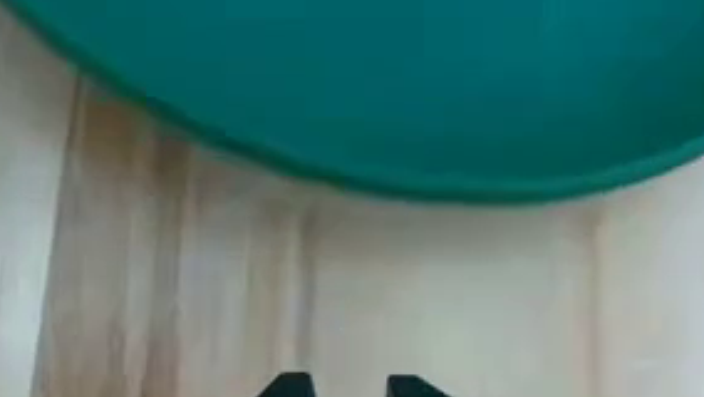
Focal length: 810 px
How far is the spot at pixel column 75, row 152 from me, looking through this camera? No need to be exact. Say it as you would aloud. Answer: Eighteen centimetres
I'm wondering how far the spot at pixel column 28, row 73 is from the spot at pixel column 271, row 204. No need to be exact. Say it as you would aloud. Answer: Six centimetres
Need depth of the spot at pixel column 187, row 102 from the camera. No need to be exact. Say it as you would aloud. Answer: Sixteen centimetres
Let me know the depth of the spot at pixel column 271, row 204. No need to be exact. Say it as you would aloud. Answer: Nineteen centimetres
Camera-to-spot at pixel column 28, row 73 range? No need to be exact. Say it as you would aloud. Answer: Eighteen centimetres
Measure the straight-line distance from the spot at pixel column 75, row 152 to the spot at pixel column 526, row 276. No need to be exact. Say it as you would aloud. Answer: Eleven centimetres
Estimate the true distance between the spot at pixel column 593, row 13 and the spot at pixel column 187, row 102. No need to be exact. Say it as you would aloud. Answer: Eleven centimetres
Could you estimate how far the spot at pixel column 526, row 276 is from the camera? No need to be exact. Say it as you would aloud. Answer: Twenty centimetres
